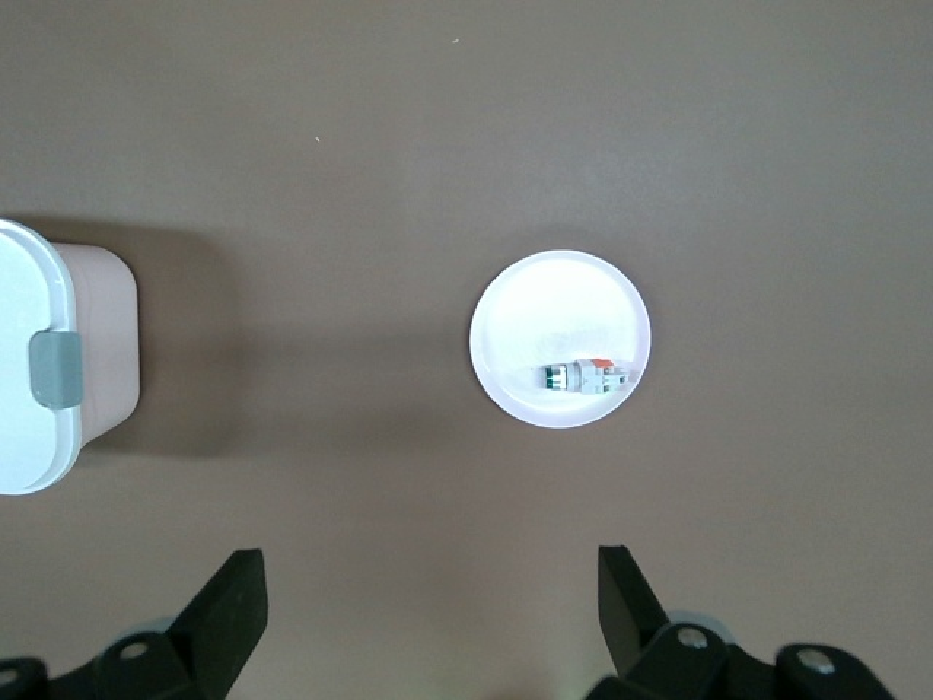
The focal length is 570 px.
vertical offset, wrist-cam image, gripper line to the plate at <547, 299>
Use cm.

6.5 up

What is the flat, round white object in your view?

A plate

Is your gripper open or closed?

Open

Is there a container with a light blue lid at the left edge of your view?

Yes, there is

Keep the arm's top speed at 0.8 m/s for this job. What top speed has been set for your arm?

The arm's top speed is set to 0.8 m/s.

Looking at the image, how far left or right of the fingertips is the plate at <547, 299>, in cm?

9.4 right

